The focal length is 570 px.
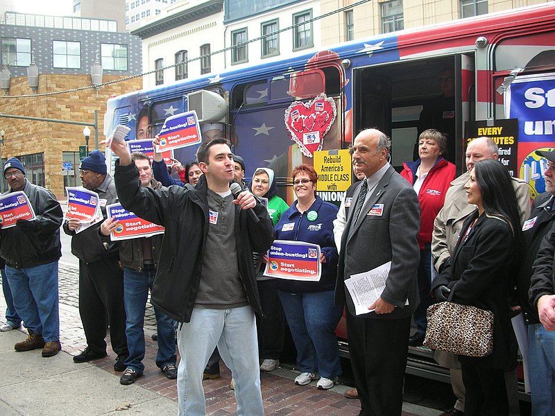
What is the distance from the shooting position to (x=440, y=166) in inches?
195

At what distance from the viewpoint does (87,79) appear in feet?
139

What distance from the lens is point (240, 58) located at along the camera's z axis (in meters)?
30.0

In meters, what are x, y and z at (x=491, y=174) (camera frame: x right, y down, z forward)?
(1.43, -0.22, 3.79)

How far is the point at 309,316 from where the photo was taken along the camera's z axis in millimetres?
5172

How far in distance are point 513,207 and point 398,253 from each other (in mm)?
863

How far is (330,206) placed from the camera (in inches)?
207

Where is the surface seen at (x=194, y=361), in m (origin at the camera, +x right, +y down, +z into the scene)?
(-0.55, 1.02, 3.75)

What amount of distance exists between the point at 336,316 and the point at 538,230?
6.97 feet

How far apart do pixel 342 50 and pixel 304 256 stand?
6.57 feet

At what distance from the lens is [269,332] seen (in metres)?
5.78

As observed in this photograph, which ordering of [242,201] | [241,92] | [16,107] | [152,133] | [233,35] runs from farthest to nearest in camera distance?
[16,107] → [233,35] → [152,133] → [241,92] → [242,201]

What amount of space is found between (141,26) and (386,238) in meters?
35.0

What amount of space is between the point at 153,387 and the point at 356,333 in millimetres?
2161

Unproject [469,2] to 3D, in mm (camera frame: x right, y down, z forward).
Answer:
(7137, -7653, 21078)

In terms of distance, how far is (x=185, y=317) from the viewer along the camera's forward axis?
147 inches

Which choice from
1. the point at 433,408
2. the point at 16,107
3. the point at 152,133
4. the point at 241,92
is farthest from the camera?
the point at 16,107

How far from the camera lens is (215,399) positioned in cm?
495

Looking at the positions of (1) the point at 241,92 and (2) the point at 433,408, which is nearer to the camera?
(2) the point at 433,408

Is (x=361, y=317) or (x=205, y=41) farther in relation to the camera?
(x=205, y=41)

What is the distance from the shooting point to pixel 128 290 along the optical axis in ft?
18.0

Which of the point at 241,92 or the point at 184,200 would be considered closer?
the point at 184,200

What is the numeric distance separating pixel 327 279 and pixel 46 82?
134 ft
